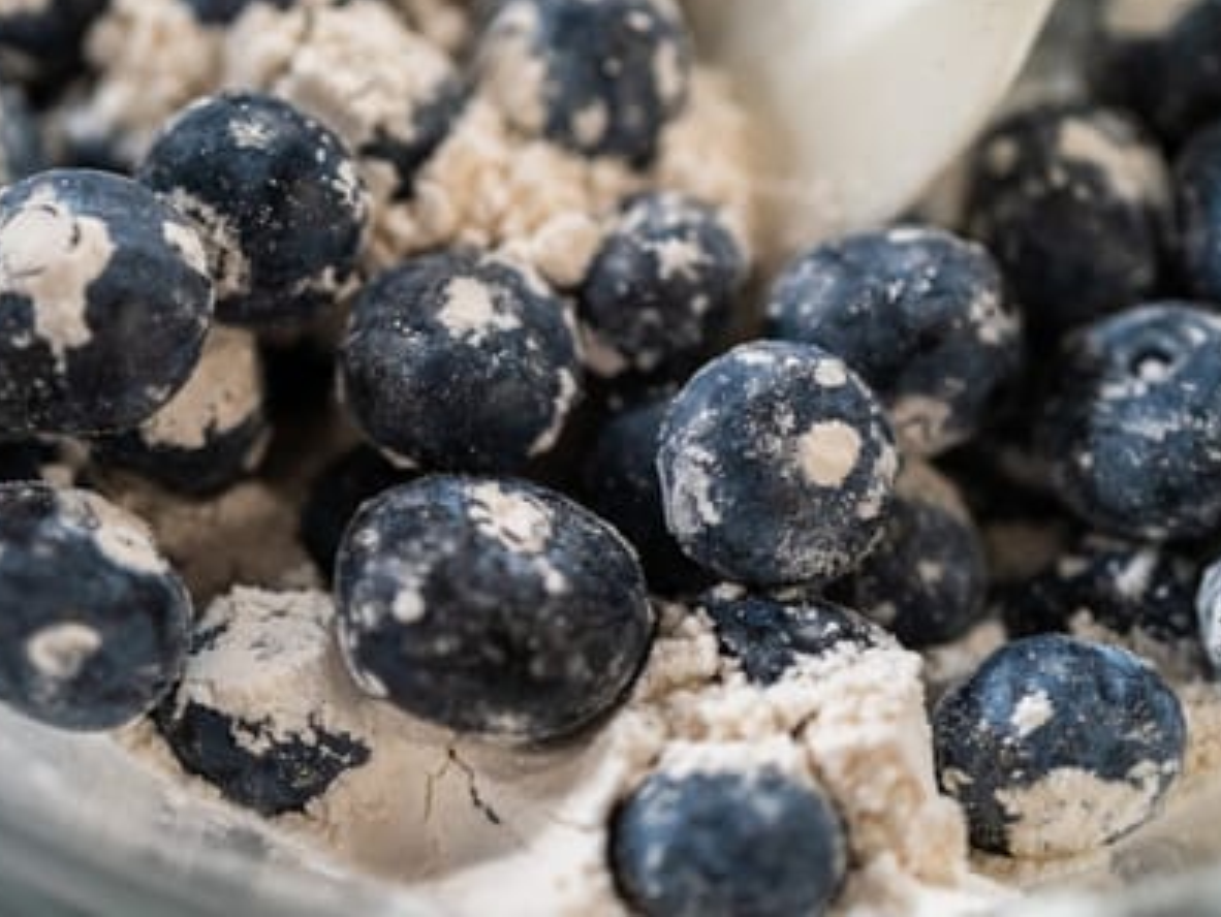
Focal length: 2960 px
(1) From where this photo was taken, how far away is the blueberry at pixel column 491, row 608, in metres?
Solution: Around 0.152 metres.
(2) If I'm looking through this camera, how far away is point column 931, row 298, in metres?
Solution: I'd say 0.174 metres.
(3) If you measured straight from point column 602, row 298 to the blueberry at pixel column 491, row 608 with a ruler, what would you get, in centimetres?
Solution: My estimate is 3.1 centimetres.
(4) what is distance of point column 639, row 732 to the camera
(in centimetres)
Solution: About 15.6 centimetres from the camera.
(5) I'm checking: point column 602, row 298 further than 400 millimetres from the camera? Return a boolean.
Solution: False
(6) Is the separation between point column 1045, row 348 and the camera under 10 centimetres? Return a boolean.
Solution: False
